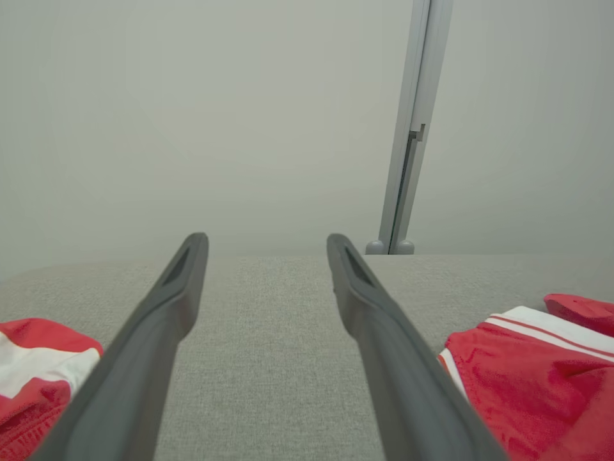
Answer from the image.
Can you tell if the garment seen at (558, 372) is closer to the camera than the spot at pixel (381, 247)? Yes.
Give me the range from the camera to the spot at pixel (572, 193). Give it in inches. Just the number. 29.1
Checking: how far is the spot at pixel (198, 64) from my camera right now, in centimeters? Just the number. 54.8
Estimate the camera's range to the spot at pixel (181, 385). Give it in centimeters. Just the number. 23.0
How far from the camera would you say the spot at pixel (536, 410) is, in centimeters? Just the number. 21.4
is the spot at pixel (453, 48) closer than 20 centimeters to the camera No.
